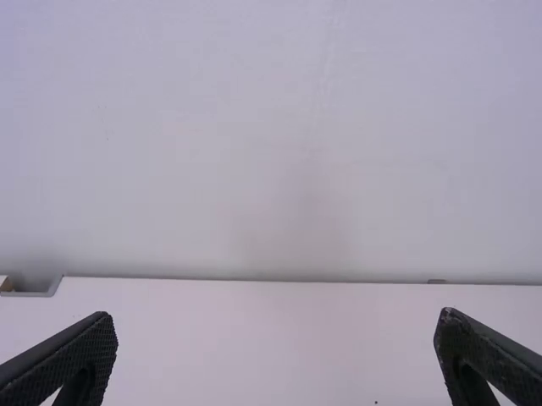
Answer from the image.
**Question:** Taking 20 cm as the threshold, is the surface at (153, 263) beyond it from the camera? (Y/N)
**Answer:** Y

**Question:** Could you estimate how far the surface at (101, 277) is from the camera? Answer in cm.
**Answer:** 46.3 cm or so.

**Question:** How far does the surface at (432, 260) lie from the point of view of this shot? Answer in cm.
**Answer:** About 49.1 cm from the camera.

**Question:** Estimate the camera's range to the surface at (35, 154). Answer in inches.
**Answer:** The surface at (35, 154) sits about 13.4 in away.

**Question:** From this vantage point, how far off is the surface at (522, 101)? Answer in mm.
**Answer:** About 337 mm.

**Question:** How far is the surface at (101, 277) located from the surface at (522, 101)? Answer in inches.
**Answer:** About 21.7 in.

